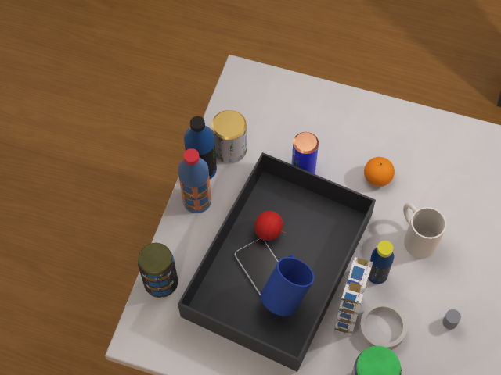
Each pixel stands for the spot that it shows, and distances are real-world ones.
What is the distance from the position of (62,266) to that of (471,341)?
1248mm

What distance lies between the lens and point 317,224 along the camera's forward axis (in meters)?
1.911

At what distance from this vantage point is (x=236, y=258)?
1868 mm

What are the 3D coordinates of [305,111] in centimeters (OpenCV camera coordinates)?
(12.6, -17.4, 204.8)

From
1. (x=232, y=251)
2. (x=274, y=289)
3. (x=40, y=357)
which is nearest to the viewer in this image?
(x=274, y=289)

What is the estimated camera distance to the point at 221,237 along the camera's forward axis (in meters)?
1.860

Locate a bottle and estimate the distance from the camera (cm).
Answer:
(194, 182), 180.7 cm

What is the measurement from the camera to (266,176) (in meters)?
1.966

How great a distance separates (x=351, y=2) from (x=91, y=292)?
1294 millimetres

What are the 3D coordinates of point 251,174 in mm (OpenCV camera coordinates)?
(2, -27, 1887)

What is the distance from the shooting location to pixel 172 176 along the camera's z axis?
2699mm

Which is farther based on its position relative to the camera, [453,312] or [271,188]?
[271,188]

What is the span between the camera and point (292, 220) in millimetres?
1916

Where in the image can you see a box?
[353,295]

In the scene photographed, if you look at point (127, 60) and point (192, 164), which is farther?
point (127, 60)

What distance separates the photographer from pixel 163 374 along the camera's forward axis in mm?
1767

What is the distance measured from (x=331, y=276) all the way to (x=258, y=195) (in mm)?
240

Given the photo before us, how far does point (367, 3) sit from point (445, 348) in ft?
5.031

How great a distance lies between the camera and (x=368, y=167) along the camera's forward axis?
1.922m
